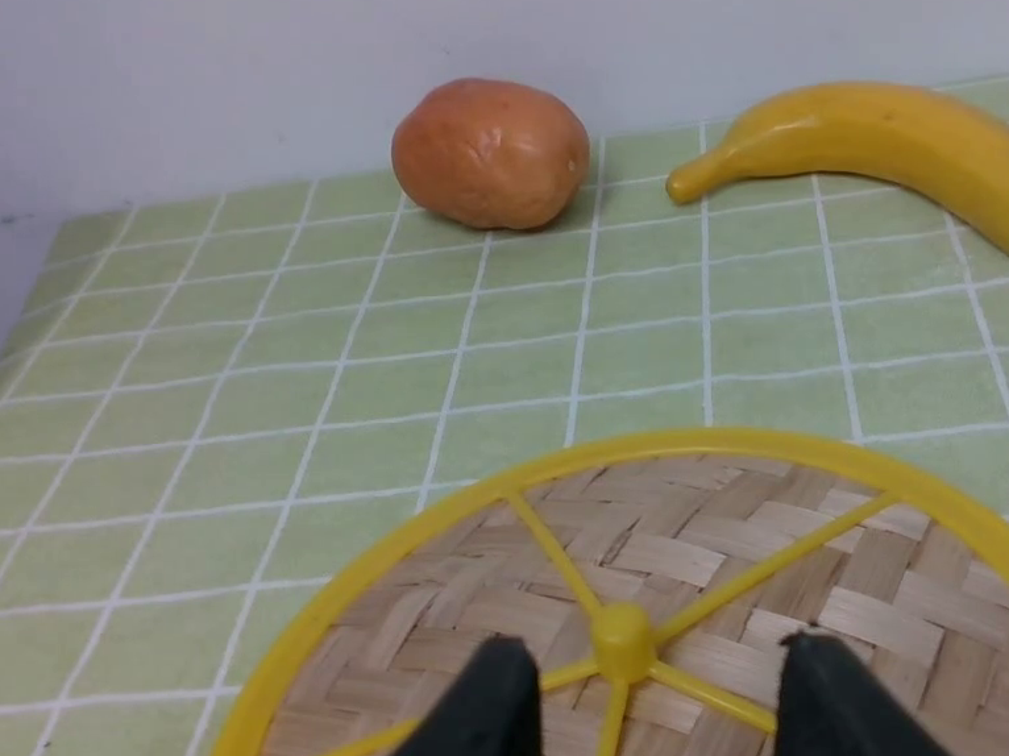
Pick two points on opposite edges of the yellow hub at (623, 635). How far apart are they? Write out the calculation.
Actual span ≈ 1.9 cm
Opposite edges: (623, 602), (623, 681)
Span in pixels = 681 - 602 = 79 px
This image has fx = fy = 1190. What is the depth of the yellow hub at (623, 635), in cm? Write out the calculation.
Depth = focal length × actual span / span in pixels = 1190 × 1.9 / 79 = 28.6 cm
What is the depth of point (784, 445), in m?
0.34
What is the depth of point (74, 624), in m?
0.35
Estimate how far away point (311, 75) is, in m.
0.51
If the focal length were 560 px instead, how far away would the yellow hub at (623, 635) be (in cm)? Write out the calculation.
Depth = focal length × actual span / span in pixels = 560 × 1.9 / 79 = 13.5 cm
